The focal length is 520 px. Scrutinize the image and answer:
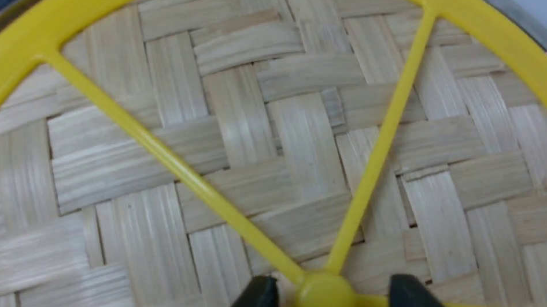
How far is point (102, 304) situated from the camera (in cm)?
11.4

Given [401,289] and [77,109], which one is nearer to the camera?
[401,289]

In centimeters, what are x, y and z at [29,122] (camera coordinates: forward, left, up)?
(12.9, 5.7, 0.7)

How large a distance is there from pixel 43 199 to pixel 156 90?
35 mm

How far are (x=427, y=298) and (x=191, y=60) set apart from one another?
3.10 inches

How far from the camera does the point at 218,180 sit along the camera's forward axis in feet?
0.394

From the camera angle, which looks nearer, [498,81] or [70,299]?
[70,299]

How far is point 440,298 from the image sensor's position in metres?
0.117

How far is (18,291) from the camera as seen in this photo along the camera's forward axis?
0.115 metres

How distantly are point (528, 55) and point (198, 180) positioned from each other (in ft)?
0.309

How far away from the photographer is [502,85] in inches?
5.43

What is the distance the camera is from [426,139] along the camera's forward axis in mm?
129

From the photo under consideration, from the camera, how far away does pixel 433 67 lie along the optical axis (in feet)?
0.451

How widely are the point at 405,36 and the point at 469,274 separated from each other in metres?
0.065

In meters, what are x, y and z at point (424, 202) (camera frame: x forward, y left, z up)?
(0.123, -0.036, -0.012)

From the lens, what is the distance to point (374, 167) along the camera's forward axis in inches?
4.86

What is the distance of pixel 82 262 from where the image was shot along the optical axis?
11.7cm

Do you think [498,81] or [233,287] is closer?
[233,287]

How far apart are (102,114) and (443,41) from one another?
90mm

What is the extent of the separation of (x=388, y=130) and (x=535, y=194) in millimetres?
41

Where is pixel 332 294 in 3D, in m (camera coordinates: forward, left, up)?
(0.108, -0.012, -0.030)
